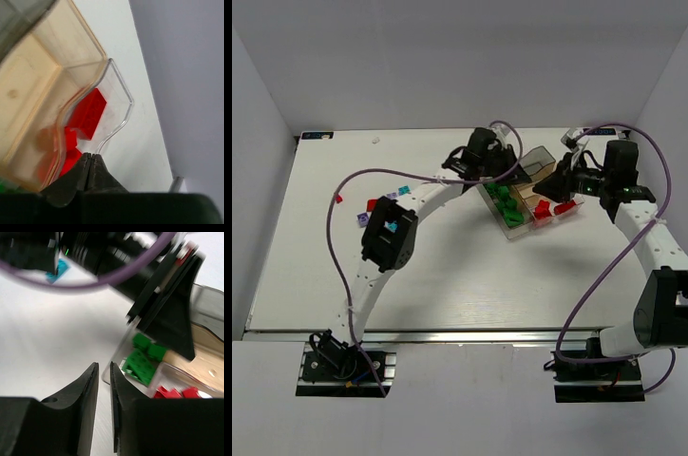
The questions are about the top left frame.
How far left or right of the fingertips is the red bricks at 89,112? -> 8 millimetres left
How far is the tray at 37,77 from my fingertips? -> 141 millimetres
Estimate depth: the red bricks at 89,112. -> 280 millimetres
